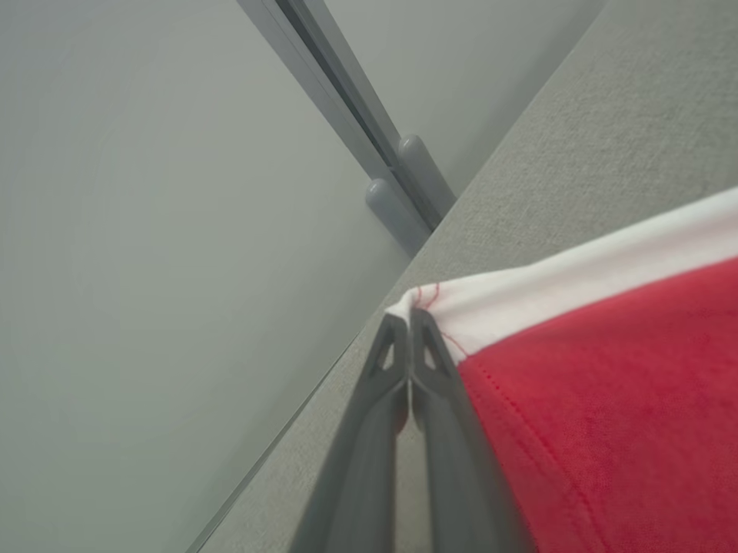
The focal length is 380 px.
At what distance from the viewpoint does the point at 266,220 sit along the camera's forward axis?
431mm

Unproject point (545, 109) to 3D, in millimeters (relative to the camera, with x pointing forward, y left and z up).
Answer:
(242, -118, 112)

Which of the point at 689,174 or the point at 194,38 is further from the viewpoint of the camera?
the point at 194,38

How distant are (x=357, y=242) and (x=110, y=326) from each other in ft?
0.902

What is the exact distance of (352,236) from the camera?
0.460 meters

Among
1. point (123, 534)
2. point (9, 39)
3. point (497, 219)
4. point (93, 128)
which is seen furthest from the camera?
point (123, 534)

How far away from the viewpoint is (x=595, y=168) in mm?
190

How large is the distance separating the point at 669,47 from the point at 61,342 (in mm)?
560

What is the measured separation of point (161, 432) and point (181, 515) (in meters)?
0.136

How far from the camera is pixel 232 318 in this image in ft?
1.520

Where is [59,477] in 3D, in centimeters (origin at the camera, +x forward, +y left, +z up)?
(43.0, 33.8, -22.0)

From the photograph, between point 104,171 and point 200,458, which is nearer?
point 104,171

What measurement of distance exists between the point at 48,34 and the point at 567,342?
433 mm

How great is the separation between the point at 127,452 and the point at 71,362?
134mm

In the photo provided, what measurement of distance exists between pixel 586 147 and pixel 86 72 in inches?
15.56

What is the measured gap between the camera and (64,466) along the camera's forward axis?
42.9 cm

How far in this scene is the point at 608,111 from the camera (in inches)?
8.17

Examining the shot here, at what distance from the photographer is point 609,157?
18.9 cm

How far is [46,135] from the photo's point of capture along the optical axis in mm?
340

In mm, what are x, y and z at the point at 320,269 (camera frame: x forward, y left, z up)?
(466, 56, 9)

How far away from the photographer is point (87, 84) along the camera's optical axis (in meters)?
0.343

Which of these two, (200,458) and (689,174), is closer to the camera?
(689,174)

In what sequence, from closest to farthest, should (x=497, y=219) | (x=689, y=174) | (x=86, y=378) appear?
(x=689, y=174), (x=497, y=219), (x=86, y=378)
